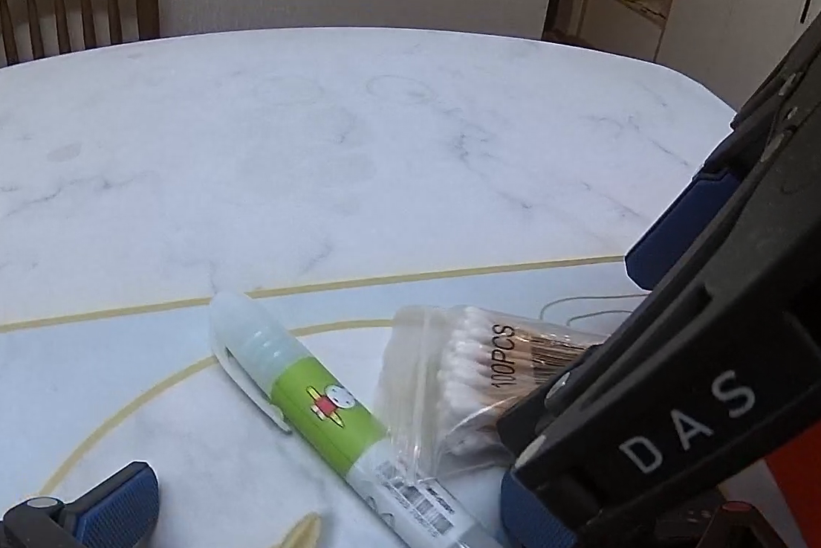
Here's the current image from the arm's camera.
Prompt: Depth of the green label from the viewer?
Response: 157 mm

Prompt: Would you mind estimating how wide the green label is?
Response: 18 mm

